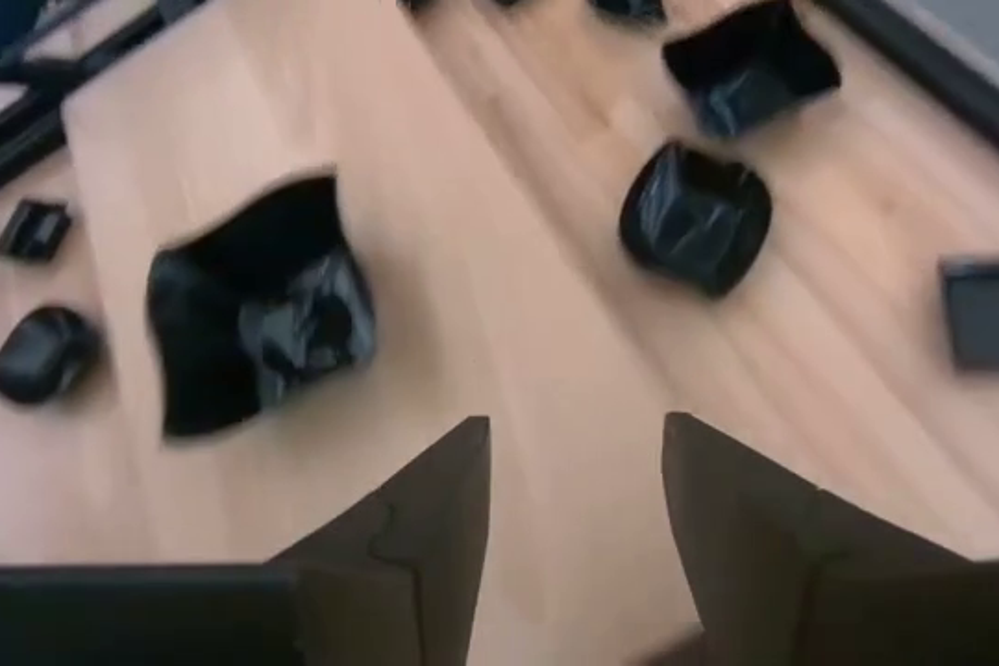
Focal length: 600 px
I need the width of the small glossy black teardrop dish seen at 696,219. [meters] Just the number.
0.083
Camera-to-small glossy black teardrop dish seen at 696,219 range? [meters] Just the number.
0.356
